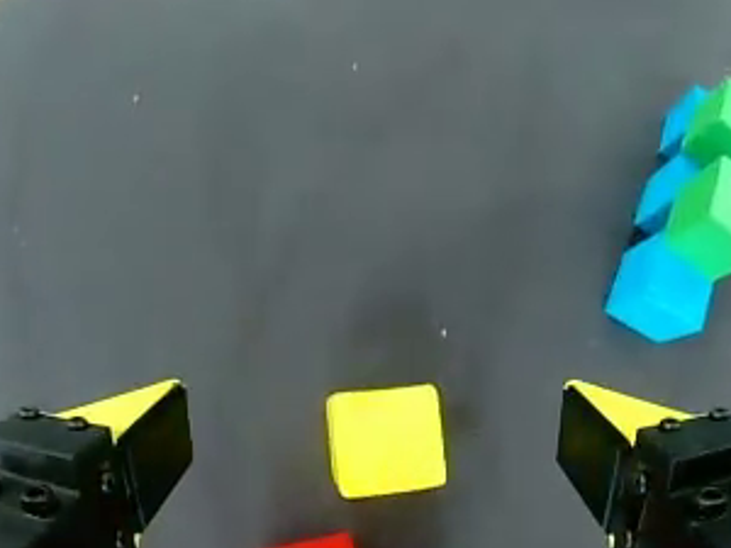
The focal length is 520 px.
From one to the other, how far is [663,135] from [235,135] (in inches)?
7.94

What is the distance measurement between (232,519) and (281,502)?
18 mm

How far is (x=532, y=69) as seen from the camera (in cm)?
22.2

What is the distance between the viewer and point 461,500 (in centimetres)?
16.6

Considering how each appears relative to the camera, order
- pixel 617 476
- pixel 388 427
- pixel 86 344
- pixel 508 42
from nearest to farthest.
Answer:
pixel 617 476
pixel 388 427
pixel 86 344
pixel 508 42

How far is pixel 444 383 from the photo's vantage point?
177mm

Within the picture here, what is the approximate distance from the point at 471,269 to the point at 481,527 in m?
0.096

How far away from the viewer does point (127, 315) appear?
0.168 meters

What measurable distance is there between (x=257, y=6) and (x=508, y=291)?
0.168m

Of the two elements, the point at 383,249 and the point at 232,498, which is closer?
the point at 232,498

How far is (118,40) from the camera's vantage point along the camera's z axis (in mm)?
197

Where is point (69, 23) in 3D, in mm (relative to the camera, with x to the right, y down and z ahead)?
(-145, -115, 196)

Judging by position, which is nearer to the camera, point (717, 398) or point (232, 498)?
point (232, 498)

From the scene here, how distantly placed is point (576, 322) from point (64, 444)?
177mm

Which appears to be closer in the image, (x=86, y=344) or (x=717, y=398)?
(x=86, y=344)

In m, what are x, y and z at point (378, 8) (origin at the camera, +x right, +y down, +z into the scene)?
(0.005, -0.125, 0.220)

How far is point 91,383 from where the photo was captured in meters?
0.159

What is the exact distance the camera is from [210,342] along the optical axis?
170 mm

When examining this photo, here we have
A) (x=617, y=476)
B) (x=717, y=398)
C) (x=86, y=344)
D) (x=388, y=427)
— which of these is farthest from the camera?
(x=717, y=398)

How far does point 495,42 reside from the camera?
223 millimetres

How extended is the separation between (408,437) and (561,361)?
0.251ft

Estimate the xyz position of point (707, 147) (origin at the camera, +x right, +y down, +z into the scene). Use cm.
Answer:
(13.9, -4.8, 17.1)

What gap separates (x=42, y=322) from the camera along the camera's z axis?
0.162 m
